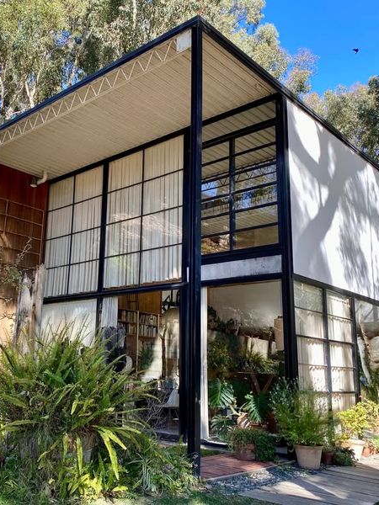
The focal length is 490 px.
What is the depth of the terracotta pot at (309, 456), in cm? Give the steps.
Endpoints: (294, 450), (322, 450)
True span ≈ 31.6 cm
Span in the image = 322 − 294 = 28 px
Depth = focal length × true span ÷ span in the image = 490 × 31.6 ÷ 28 = 553.0 cm
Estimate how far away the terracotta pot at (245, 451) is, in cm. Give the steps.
Endpoints: (233, 452), (254, 452)
True span ≈ 25.3 cm
Span in the image = 254 − 233 = 21 px
Depth = focal length × true span ÷ span in the image = 490 × 25.3 ÷ 21 = 590.3 cm
